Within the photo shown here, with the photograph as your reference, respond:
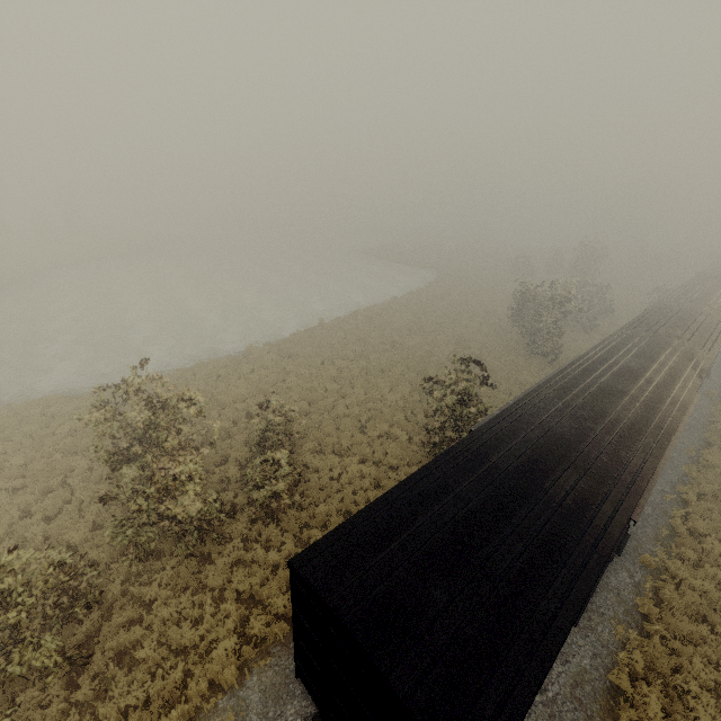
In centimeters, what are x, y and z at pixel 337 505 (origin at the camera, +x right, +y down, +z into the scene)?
(-85, 534, 1330)

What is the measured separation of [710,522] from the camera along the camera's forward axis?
13172 millimetres

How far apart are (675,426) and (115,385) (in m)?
16.1

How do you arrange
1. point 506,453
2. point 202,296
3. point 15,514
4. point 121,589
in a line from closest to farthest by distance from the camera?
1. point 506,453
2. point 121,589
3. point 15,514
4. point 202,296

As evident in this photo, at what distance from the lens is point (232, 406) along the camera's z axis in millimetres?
18703

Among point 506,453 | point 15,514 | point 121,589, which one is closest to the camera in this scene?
point 506,453

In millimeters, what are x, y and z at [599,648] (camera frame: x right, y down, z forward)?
(6231, 7492, 9383)

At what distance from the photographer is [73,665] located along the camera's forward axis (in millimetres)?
8906

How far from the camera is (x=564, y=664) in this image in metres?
8.98

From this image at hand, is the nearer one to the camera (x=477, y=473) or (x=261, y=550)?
(x=477, y=473)

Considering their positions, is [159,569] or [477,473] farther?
[159,569]

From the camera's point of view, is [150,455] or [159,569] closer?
[150,455]

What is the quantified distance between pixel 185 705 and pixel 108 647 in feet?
9.01

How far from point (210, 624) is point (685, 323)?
22738 millimetres
